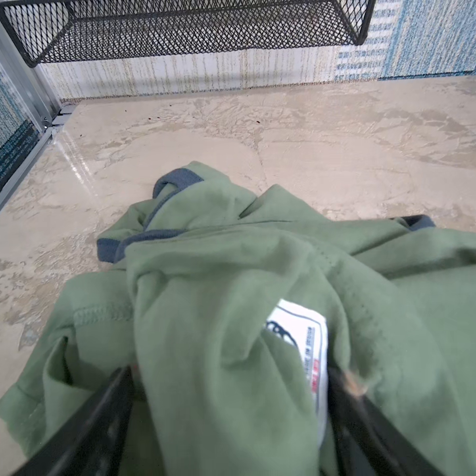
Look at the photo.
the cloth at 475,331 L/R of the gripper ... right
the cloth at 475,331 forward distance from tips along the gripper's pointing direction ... 1.7 cm
